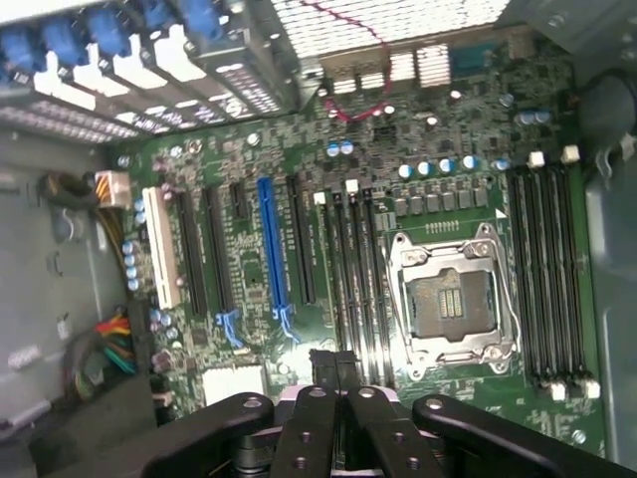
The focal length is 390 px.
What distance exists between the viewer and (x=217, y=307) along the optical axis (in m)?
0.289

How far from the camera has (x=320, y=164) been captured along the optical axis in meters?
0.273

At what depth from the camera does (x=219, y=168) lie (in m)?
0.282

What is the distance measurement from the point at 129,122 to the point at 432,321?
0.238 meters

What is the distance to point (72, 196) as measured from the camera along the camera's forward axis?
23.9cm

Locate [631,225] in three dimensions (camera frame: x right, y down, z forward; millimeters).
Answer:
(175, -10, 216)

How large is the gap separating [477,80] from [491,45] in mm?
22

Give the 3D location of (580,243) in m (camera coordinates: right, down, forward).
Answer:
(0.172, 0.000, 0.253)

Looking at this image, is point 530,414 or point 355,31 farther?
point 530,414

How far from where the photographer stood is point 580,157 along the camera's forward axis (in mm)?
247

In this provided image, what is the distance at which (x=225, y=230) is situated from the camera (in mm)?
285

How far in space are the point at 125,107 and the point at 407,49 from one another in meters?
0.167

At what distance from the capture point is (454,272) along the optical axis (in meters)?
0.263

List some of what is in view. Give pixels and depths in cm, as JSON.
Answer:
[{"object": "CPU socket", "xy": [447, 304], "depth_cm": 26.5}]

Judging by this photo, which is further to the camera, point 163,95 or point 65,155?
point 65,155

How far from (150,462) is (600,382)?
0.954 ft

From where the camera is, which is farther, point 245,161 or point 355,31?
point 245,161

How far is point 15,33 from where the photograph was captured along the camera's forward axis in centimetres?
15.9
